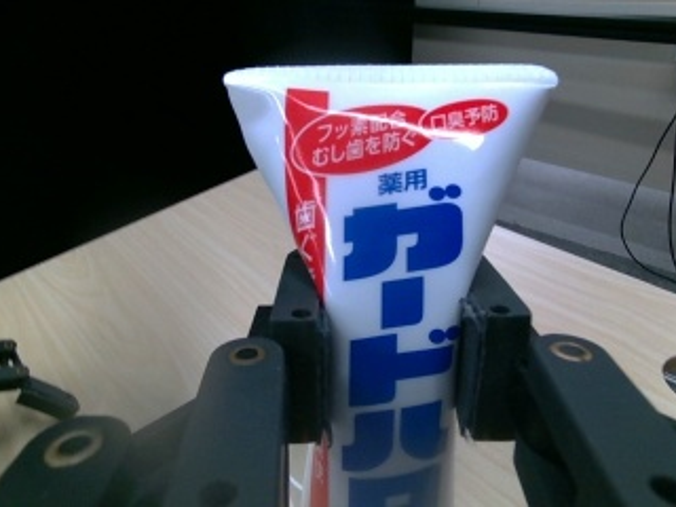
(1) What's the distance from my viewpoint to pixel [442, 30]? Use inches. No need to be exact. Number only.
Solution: 59
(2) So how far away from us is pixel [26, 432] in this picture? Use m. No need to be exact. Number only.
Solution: 0.33
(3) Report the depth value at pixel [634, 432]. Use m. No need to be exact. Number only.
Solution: 0.05
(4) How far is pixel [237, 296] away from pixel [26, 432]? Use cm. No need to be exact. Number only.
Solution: 19
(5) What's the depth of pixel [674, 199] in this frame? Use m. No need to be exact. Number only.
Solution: 1.28
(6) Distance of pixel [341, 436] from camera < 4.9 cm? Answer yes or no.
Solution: no
